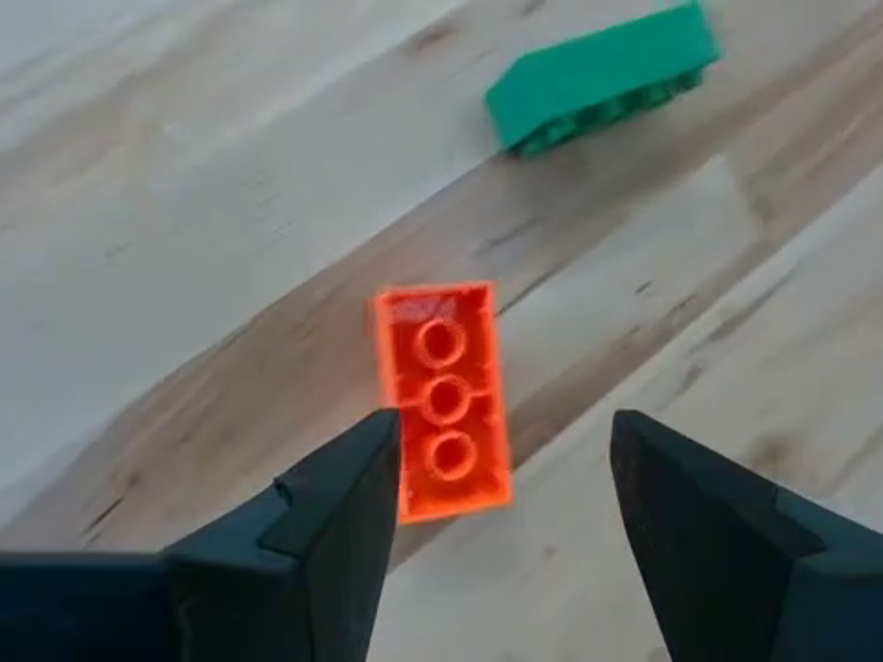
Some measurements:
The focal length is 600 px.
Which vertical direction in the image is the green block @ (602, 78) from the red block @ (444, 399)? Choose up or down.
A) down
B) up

B

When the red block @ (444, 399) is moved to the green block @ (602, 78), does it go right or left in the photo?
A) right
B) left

A

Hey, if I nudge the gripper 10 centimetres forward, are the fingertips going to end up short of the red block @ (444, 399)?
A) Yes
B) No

B

